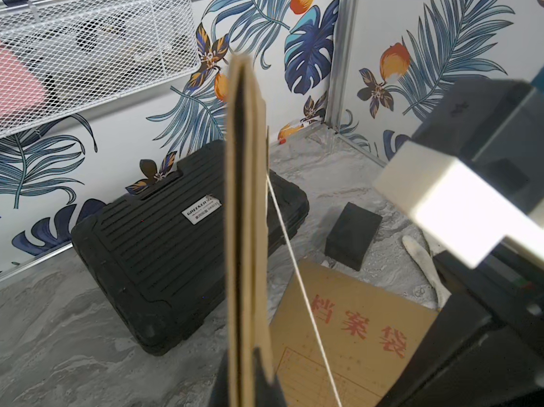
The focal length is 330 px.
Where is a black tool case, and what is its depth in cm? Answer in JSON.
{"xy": [154, 256], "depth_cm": 52.7}
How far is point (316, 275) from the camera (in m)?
0.582
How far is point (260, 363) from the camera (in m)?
0.083
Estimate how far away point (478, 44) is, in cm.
57.7
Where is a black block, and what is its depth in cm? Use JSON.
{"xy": [349, 240], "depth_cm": 58.5}
